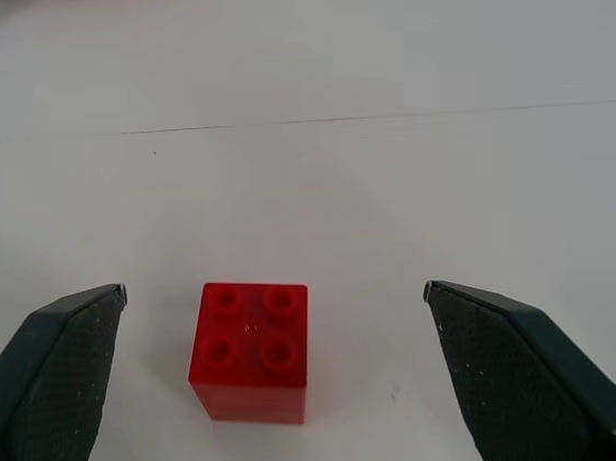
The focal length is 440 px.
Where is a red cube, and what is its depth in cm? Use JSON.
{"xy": [248, 362], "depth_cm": 11.5}
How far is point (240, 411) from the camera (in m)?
0.130
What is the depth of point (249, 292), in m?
0.127
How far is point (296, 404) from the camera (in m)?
0.120
